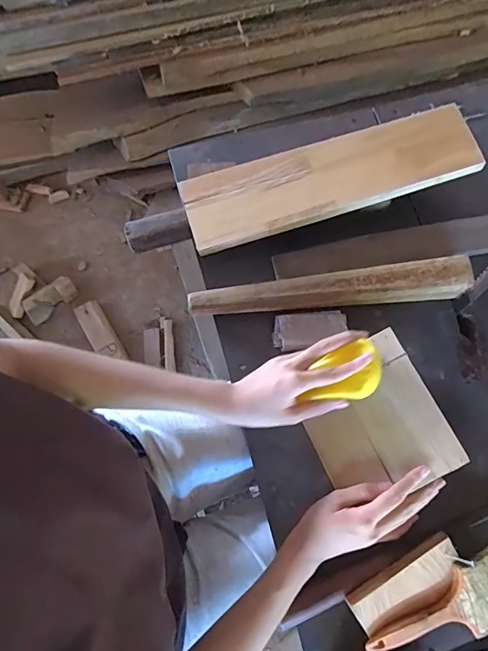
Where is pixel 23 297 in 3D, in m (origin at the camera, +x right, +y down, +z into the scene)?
(-0.642, -0.071, 1.327)

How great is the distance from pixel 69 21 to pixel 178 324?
86.8 centimetres

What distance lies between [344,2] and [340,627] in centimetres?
154.0

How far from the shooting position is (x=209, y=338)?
134.0cm

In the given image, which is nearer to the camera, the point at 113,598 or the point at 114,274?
the point at 113,598

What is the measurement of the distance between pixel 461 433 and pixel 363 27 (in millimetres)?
1316

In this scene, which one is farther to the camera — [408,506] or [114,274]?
[114,274]

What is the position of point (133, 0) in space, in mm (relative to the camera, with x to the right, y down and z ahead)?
(-288, -861, 1265)

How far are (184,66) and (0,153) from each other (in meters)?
0.672

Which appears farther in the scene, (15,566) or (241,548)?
(241,548)

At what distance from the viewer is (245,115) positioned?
4.743 feet

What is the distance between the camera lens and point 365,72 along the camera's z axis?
1373mm

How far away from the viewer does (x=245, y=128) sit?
146.6 cm

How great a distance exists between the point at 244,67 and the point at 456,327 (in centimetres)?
113.2

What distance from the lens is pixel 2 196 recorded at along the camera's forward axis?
151.9 centimetres

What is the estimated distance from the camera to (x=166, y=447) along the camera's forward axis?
0.524m

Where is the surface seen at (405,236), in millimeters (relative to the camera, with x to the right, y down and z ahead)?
(225, -119, 587)

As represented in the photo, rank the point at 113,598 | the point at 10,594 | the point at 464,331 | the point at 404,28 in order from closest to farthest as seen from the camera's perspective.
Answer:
the point at 10,594, the point at 113,598, the point at 464,331, the point at 404,28

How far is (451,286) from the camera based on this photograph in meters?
0.534

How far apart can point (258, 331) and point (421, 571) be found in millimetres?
343

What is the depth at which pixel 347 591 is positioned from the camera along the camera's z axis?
441 millimetres

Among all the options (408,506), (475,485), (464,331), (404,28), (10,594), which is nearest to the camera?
(10,594)

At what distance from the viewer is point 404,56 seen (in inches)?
53.97
